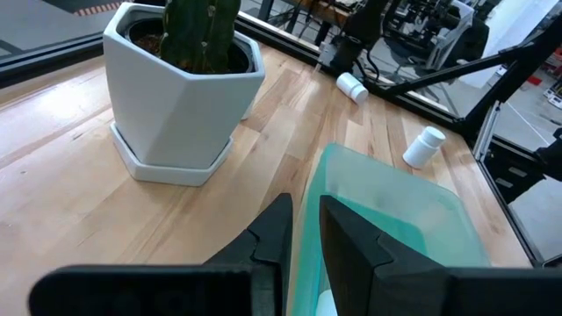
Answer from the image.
Operator: How far into the scene is the bottle at [424, 147], counting from the camera, in centimeters?
Robot: 48.3
Operator: How far does the bottle at [424, 147] sit to either side of the jaws, in centimeters? Count right as positive.
Robot: 22.9
